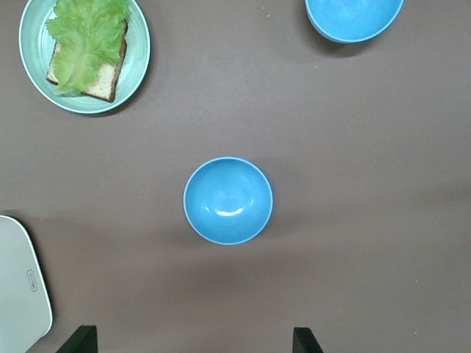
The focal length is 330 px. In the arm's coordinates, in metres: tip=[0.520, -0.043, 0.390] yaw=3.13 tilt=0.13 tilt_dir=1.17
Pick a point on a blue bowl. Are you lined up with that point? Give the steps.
Blue bowl: pixel (227, 199)
Where the gripper would land: (223, 198)
Offset right in the image ~ 0.007 m
Offset up in the image ~ -0.002 m
Image right, in the arm's axes = (cos(yaw), sin(yaw)) = (cos(3.13), sin(3.13)) = (-1.000, 0.012)
Image up, in the arm's axes = (-sin(yaw), cos(yaw)) = (-0.012, -1.000)
Move = offset right * image right + offset up * image up = 0.007 * (-1.000, 0.012) + (-0.002) * (-0.012, -1.000) = (-0.007, 0.002) m
New position = tip + move = (0.520, -0.043) + (-0.007, 0.002) = (0.513, -0.041) m
Distance to move = sqrt((-0.007)**2 + 0.002**2) = 0.007 m
Lined up (within 0.02 m)? 0.007 < 0.02, so yes
